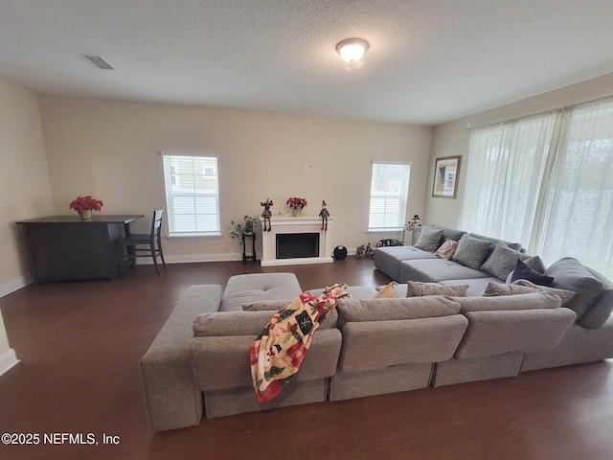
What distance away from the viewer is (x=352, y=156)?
488 cm

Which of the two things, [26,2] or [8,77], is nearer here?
[26,2]

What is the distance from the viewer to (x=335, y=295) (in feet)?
5.34

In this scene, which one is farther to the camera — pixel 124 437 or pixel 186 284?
pixel 186 284

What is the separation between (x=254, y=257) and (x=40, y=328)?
273 cm

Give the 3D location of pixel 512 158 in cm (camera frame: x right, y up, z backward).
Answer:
(288, 99, -350)

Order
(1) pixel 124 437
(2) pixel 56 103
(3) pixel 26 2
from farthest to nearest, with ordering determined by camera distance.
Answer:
(2) pixel 56 103 > (3) pixel 26 2 > (1) pixel 124 437

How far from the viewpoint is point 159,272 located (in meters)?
3.97

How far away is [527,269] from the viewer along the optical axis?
90.9 inches

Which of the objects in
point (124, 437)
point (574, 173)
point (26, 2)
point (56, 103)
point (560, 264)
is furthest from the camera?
point (56, 103)

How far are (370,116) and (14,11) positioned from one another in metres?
4.19

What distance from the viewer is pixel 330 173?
4.84 metres

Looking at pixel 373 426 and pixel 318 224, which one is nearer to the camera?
pixel 373 426

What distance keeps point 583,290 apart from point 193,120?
16.5 feet

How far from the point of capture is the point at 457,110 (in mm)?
3998

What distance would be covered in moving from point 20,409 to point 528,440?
9.99ft

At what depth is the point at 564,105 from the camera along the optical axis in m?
2.92

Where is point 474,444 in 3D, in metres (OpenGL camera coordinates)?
(0.94, -1.19, -1.40)

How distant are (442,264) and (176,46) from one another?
3.79m

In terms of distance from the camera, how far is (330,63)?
2.49 meters

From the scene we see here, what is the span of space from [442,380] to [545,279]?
1284mm

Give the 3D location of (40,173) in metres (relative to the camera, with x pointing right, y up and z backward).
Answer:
(-3.87, 0.82, -3.65)

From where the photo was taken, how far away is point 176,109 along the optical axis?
4.02m
